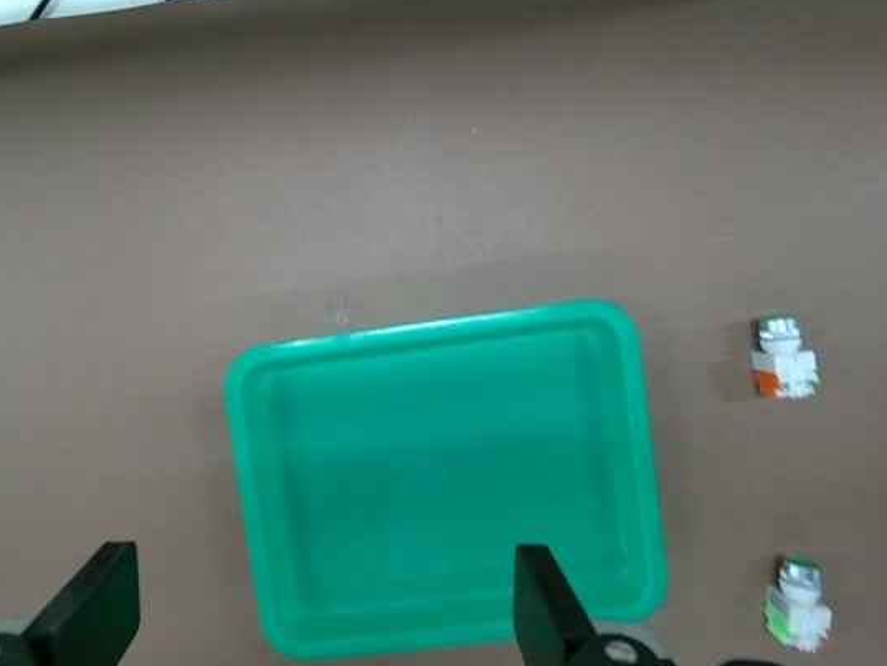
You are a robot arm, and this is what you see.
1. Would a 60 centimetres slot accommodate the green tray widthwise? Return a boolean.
true
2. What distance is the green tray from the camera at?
around 54.3 centimetres
